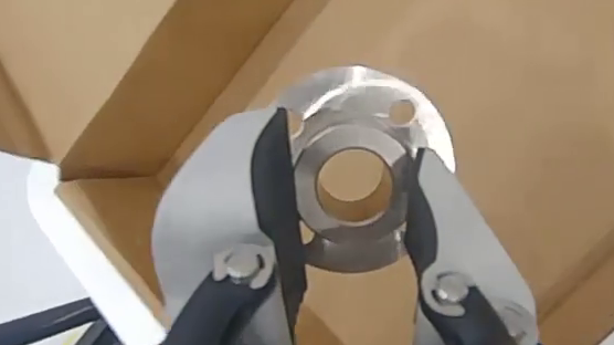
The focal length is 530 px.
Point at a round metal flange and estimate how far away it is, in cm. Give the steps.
Position in the image: (342, 110)
Opposite edges: (353, 67), (391, 263)
Apparent size = sqrt((391 - 353)^2 + (263 - 67)^2) = 200 px
Physical size: about 5.2 cm
Distance from the camera = focal length * physical size / apparent size = 530 * 5.2 / 200 = 13.8 cm
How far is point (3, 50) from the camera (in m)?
0.267
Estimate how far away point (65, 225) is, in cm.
31.5
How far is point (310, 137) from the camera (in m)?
0.133
